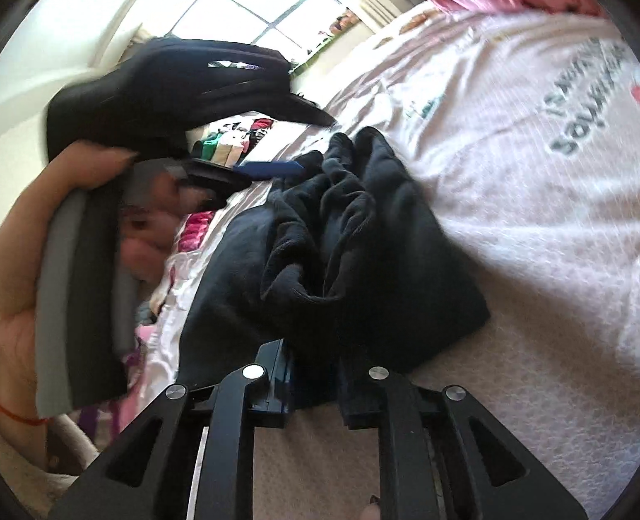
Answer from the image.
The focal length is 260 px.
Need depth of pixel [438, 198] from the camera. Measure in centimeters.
13.1 cm
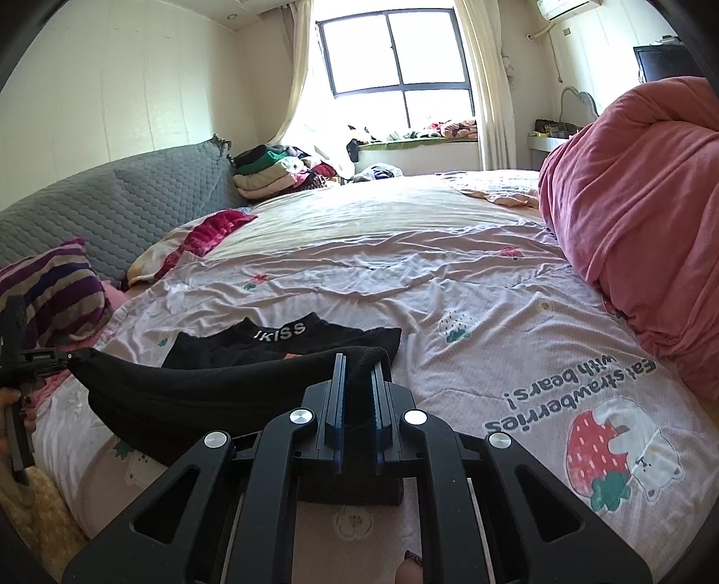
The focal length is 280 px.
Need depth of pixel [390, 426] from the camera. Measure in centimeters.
7.5 cm
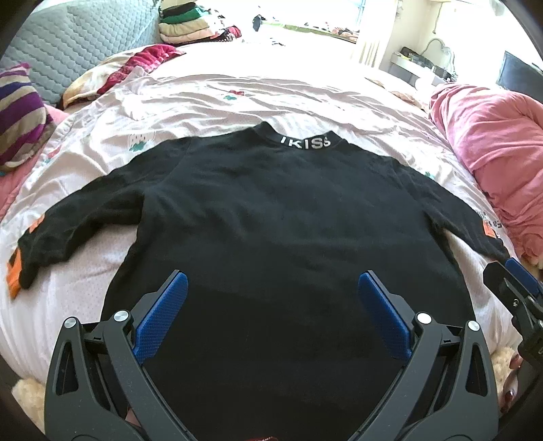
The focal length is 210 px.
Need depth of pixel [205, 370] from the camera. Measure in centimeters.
12.4 cm
